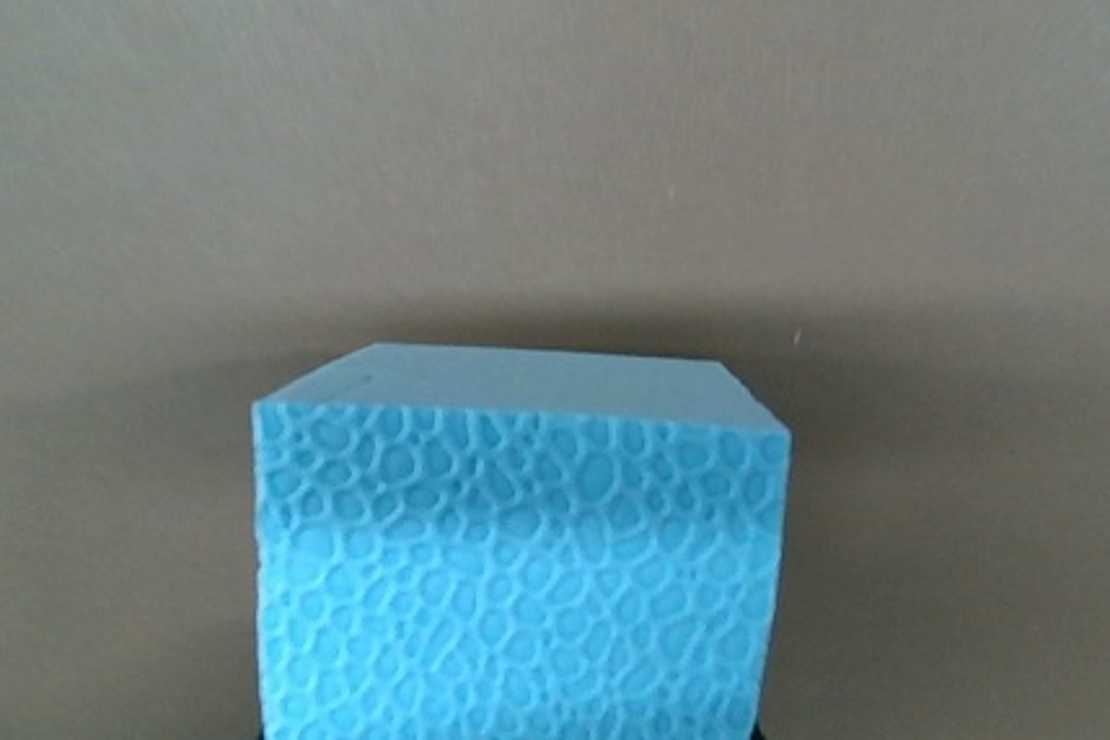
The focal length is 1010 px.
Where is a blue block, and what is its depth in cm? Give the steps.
Position in the image: (518, 549)
Edges: (260, 628), (767, 639)
Span in pixels = sqrt((767 - 260)^2 + (639 - 628)^2) = 507 px
Actual span: about 6.2 cm
Distance from the camera = focal length * actual span / span in pixels = 1010 * 6.2 / 507 = 12.4 cm
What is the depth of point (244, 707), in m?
0.20
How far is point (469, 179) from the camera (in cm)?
18.1
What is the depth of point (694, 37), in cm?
17.8
